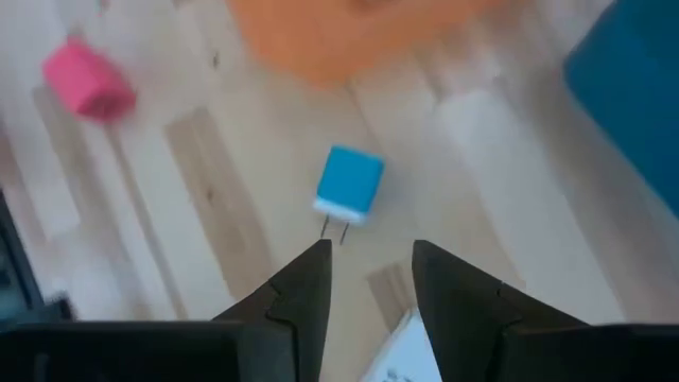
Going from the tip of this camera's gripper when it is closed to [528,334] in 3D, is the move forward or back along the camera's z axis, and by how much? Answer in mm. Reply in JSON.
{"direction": "back", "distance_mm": 57}

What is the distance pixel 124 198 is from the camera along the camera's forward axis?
24.7 cm

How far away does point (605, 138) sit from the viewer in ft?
0.657

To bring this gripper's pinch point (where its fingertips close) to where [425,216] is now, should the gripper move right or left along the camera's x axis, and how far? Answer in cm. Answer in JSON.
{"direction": "right", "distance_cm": 4.2}

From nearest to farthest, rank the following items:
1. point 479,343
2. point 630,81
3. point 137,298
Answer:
point 479,343
point 630,81
point 137,298

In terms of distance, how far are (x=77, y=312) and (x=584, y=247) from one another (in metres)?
0.346

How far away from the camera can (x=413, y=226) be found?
217 millimetres

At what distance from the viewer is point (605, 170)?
200 mm

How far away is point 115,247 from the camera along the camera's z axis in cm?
24.8

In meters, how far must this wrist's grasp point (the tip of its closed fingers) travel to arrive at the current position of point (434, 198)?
0.117

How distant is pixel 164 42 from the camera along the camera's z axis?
0.245 m

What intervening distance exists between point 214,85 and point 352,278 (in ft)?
0.533

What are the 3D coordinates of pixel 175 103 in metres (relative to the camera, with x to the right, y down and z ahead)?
(-0.118, -0.064, 0.243)

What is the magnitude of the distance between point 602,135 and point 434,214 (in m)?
0.108

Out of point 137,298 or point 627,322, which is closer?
point 627,322

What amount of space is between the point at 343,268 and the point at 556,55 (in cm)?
18.5

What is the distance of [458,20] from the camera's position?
214mm

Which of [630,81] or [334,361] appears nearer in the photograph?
[630,81]

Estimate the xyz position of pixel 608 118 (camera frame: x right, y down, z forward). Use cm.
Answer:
(14.7, -4.1, 18.7)

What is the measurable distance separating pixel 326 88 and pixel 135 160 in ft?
0.485

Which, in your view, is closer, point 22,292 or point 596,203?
point 596,203

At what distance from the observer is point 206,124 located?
23.9 cm

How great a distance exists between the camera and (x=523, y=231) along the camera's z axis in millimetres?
207

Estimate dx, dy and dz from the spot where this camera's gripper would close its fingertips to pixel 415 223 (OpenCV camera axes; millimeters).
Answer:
(36, 1, 107)

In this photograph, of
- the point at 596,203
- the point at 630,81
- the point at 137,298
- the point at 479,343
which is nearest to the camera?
the point at 479,343

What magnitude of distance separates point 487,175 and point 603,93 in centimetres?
7.0

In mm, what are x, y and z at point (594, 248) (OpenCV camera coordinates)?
(149, 33, 201)
